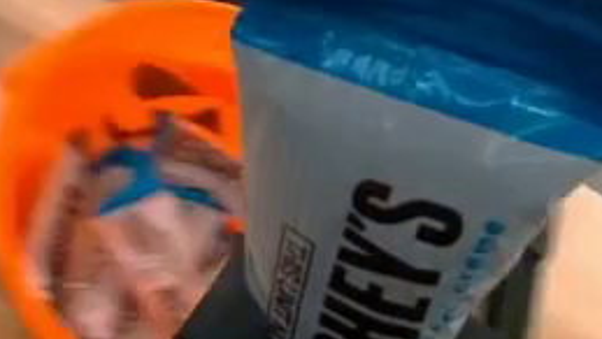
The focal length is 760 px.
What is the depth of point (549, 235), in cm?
46.2
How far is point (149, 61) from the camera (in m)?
0.299
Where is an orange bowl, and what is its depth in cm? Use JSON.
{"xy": [112, 231], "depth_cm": 29.2}
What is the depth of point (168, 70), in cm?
30.8
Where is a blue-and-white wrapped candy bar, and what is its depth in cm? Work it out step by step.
Location: (400, 175)
Edges: (236, 30), (514, 262)
Size in the image = √((514 − 236)² + (262 − 30)²) = 362 px
Physical size ≈ 3.0 cm
Depth = focal length × physical size ÷ size in the image = 760 × 3.0 ÷ 362 = 6.3 cm
